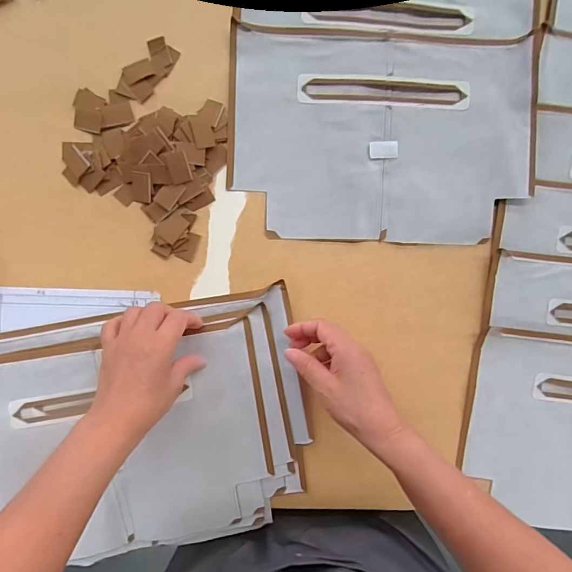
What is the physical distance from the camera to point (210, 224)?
0.462 meters

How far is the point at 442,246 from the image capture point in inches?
18.55

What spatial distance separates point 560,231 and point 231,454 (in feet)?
1.512

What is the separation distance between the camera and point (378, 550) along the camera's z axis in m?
0.471

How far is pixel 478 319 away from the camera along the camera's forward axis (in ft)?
1.557

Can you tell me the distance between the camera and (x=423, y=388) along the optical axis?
1.545ft

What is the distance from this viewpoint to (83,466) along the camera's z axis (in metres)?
0.313

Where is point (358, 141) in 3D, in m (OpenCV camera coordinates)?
(0.082, -0.164, 0.460)

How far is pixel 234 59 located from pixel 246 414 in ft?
1.320

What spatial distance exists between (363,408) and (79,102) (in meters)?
0.439

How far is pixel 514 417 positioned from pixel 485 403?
39 millimetres

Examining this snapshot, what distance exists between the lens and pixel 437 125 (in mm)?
464

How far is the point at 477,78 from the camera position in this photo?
18.17 inches

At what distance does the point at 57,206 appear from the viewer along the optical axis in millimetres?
449

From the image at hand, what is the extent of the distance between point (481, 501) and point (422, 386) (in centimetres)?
15.7

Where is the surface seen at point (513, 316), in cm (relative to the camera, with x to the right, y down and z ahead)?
(26.3, 3.5, 46.7)

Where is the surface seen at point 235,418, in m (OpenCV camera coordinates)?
(-0.057, 0.151, 0.461)

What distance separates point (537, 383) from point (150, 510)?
1.550ft
